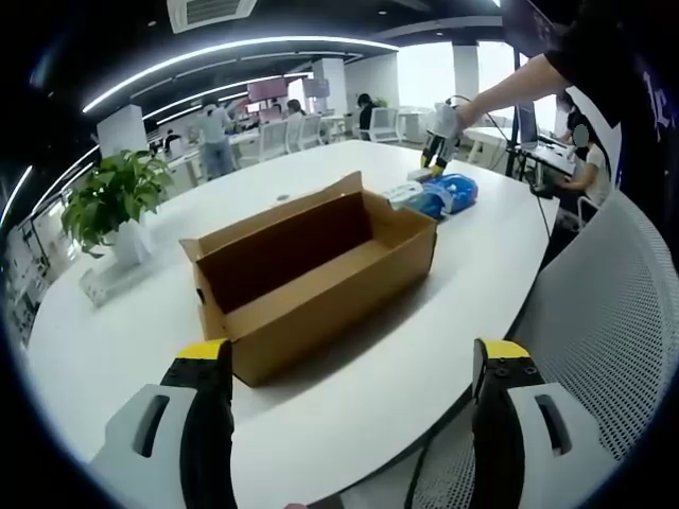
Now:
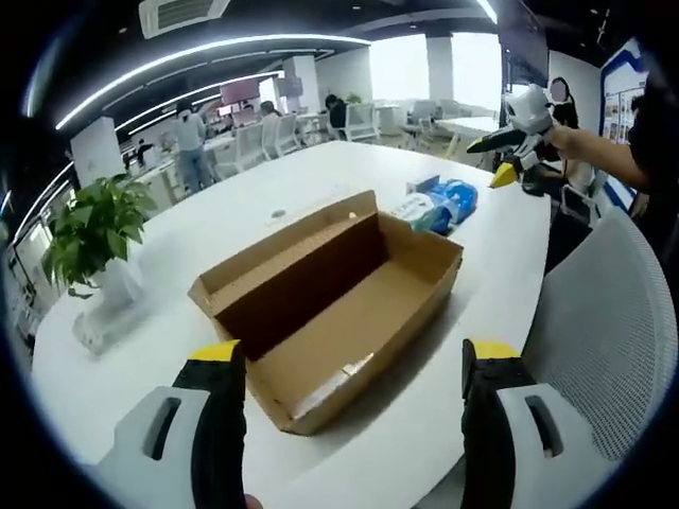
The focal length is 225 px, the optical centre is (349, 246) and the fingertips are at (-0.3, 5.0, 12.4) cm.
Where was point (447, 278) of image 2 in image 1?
[414, 245]
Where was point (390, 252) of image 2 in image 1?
[374, 231]
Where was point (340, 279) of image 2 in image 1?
[320, 249]
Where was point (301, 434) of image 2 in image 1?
[246, 383]
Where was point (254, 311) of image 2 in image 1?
[238, 268]
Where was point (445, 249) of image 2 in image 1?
[417, 223]
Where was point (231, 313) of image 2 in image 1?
[214, 264]
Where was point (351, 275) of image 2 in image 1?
[333, 247]
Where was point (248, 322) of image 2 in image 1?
[231, 278]
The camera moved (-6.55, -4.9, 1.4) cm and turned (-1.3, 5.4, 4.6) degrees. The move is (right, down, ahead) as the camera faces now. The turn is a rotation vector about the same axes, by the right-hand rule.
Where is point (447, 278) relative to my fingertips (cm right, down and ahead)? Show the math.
Same point in image 1: (414, 245)
Lens distortion: too large to triangulate
Depth ≈ 25.1 cm
Right of the camera ≈ 11.8 cm
Down from the camera ≈ 3.8 cm
Offset = (right, down, depth) − fingertips = (11.8, 3.8, 25.1) − (-0.3, 5.0, 12.4) = (12.1, -1.2, 12.7) cm
Between the fingers? no
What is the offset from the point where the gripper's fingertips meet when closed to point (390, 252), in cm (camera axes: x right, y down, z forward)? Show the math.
Same point in image 1: (374, 231)
Lens distortion: small
Without the rotation = (374, 231) rotated by (1.3, -5.4, -4.6) degrees = (351, 225)
Disparity in x = 351 − 390 = -39 px
Pixels from centre = 351 − 349 = 2 px
Depth = (focal length × move right − pixels from centre × move ahead) / disparity = (225 × (-6.55) − 2 × 1.4) / (-39) = (-1473.75 − 2.8) / (-39) = -1476.55 / (-39) = 37.9 cm
Right of the camera ≈ 7.1 cm
Down from the camera ≈ 1.0 cm
Offset = (right, down, depth) − fingertips = (7.1, 1.0, 37.9) − (-0.3, 5.0, 12.4) = (7.4, -4.0, 25.5) cm
Between the fingers? no
